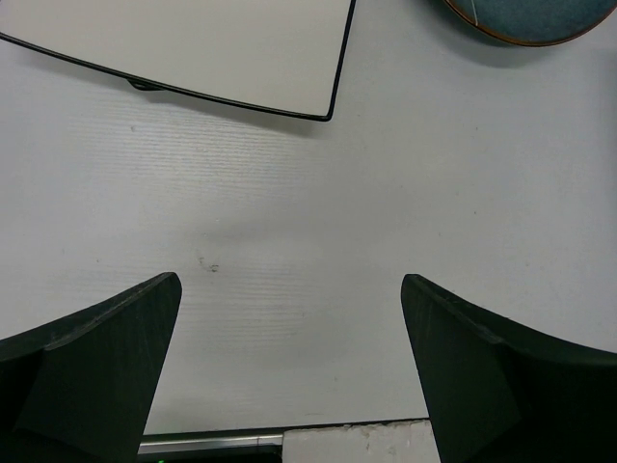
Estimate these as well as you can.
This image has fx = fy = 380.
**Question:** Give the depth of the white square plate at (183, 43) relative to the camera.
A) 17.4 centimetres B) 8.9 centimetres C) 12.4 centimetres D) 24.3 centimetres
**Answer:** D

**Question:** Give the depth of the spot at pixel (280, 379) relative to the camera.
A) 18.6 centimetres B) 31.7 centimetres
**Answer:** B

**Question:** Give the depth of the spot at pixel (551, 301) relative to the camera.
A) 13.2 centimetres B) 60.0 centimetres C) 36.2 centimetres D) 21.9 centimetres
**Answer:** C

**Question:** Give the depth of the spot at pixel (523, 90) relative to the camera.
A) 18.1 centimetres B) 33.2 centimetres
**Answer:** B

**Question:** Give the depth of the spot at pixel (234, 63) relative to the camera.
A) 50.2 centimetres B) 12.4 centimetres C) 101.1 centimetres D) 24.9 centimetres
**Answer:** D

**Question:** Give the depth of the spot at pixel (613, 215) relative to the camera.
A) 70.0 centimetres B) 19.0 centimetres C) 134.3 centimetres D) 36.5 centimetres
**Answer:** D

